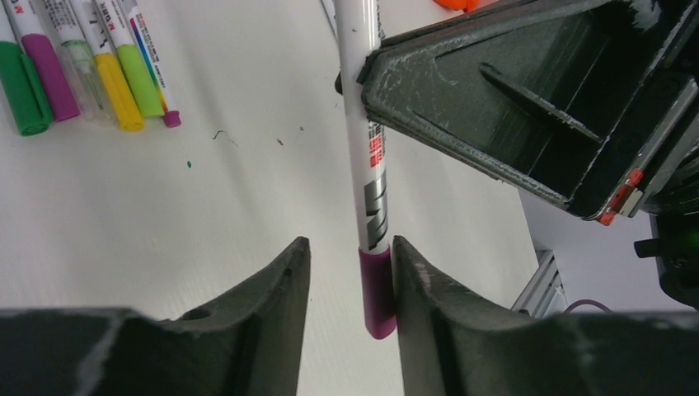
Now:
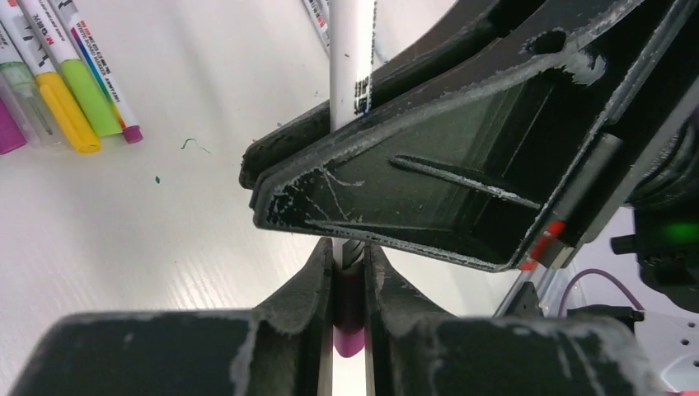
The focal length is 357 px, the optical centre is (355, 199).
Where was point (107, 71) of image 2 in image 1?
[157, 59]
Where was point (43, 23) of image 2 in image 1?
[107, 11]
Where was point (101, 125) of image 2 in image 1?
[147, 106]
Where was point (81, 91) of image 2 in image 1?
[132, 74]
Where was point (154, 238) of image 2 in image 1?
[181, 219]
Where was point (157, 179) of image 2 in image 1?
[189, 164]
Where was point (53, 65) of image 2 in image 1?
[111, 48]
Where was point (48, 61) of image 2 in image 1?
[107, 44]
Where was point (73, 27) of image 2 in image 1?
[132, 18]
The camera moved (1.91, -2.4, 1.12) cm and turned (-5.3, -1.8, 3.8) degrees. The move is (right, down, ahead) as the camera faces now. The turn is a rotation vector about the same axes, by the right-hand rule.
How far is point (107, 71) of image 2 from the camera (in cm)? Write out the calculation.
Same point in image 1: (157, 59)
Lens distortion: small
With the camera's turn undone = (157, 59) rotated by (5.3, 1.8, -3.8) degrees = (154, 36)
Parallax in x = 154 - 107 = 47 px
Pixels from centre = 154 - 355 = -201 px
Depth = (focal length * move right - pixels from centre * move ahead) / parallax = (357 * 1.91 - (-201) * 1.12) / 47 = (681.87 - (-225.12)) / 47 = 906.99 / 47 = 19.3 cm
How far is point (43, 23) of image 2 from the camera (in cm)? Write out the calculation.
Same point in image 1: (107, 11)
Lens distortion: small
With the camera's turn undone = (107, 11) rotated by (5.3, 1.8, -3.8) degrees = (98, -11)
Parallax in x = 98 - 43 = 55 px
Pixels from centre = 98 - 355 = -257 px
Depth = (focal length * move right - pixels from centre * move ahead) / parallax = (357 * 1.91 - (-257) * 1.12) / 55 = (681.87 - (-287.84)) / 55 = 969.71 / 55 = 17.6 cm
